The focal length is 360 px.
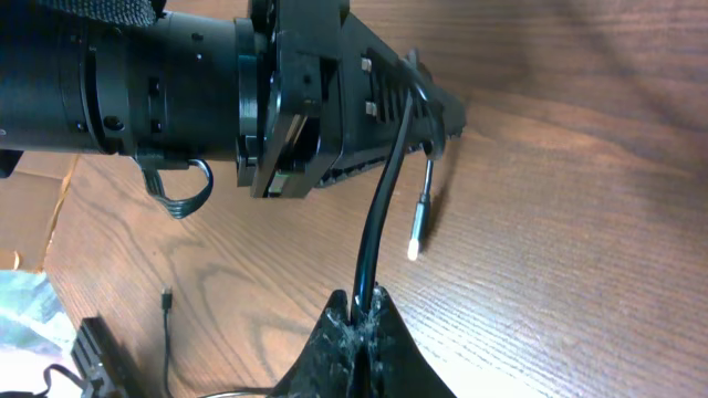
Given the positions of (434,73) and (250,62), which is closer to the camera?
(250,62)

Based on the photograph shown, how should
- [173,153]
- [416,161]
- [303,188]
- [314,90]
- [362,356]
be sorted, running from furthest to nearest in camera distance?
[416,161]
[303,188]
[173,153]
[314,90]
[362,356]

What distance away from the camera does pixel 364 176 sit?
30.3 cm

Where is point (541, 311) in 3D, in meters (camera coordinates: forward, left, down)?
(0.207, -0.111, 0.066)

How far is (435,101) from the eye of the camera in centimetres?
17.3

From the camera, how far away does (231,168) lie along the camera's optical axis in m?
0.422

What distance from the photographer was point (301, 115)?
11.0cm

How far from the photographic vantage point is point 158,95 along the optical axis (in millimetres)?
119

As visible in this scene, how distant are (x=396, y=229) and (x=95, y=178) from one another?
67.6 cm

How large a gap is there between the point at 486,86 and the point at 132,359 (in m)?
0.535

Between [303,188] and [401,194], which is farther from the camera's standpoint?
[401,194]

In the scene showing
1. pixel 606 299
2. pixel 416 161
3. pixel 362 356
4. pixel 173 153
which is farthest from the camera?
pixel 416 161

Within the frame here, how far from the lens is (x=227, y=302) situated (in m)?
0.379

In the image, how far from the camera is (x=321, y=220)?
322 mm

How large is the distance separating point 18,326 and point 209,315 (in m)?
0.732

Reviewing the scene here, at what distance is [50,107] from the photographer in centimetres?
11.0

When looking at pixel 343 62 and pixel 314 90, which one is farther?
pixel 343 62

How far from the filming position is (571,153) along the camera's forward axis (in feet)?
0.703

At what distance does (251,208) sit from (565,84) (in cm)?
30.2

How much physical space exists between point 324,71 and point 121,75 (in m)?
0.065

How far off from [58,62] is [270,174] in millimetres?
75

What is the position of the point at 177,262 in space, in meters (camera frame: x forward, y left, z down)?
(0.453, 0.220, 0.083)

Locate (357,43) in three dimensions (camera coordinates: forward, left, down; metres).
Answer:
(0.148, -0.003, -0.063)
